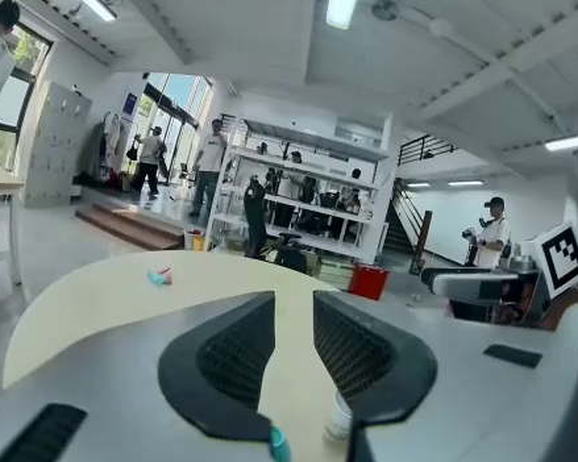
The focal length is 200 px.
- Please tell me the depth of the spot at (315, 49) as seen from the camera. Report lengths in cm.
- That's 176.9 centimeters.
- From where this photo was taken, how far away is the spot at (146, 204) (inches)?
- I'd say 127.5 inches.
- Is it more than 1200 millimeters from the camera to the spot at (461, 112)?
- Yes.
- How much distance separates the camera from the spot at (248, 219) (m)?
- 1.743 meters.
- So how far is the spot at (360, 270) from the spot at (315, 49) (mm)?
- Close to 2657 millimeters.
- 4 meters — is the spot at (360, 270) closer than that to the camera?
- Yes.
